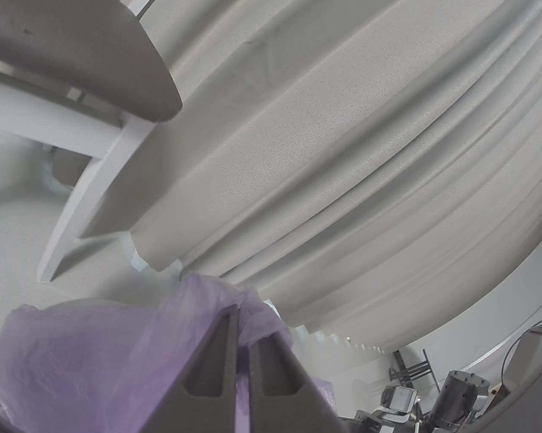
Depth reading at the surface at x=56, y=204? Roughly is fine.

15 inches

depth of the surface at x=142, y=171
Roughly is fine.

15 inches

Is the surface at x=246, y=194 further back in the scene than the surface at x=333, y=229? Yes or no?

no

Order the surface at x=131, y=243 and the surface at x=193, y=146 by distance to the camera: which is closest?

the surface at x=193, y=146

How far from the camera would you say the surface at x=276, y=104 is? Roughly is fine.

15 inches

